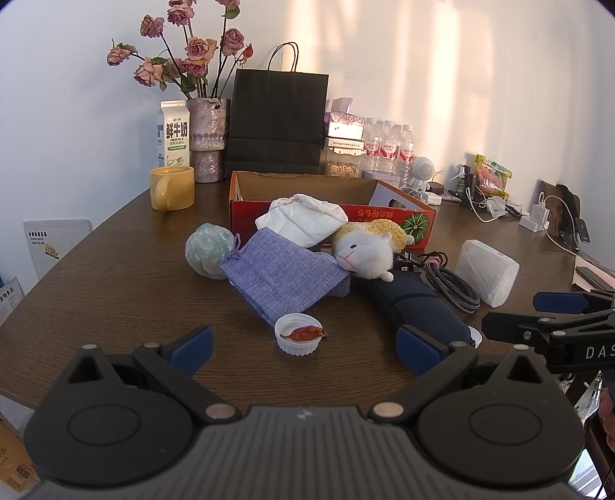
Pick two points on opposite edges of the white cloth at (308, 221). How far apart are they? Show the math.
Physical span ≈ 8.9 cm
Opposite edges: (268, 209), (336, 231)
Apparent span = √((336 − 268)² + (231 − 209)²) = 71 px
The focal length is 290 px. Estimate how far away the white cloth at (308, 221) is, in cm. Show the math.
Depth = focal length × physical span / apparent span = 290 × 8.9 / 71 = 36.4 cm
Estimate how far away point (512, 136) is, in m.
0.891
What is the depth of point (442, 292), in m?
0.301
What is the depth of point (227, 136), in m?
0.718
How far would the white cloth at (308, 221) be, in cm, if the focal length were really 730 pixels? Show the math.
Depth = focal length × physical span / apparent span = 730 × 8.9 / 71 = 91.5 cm
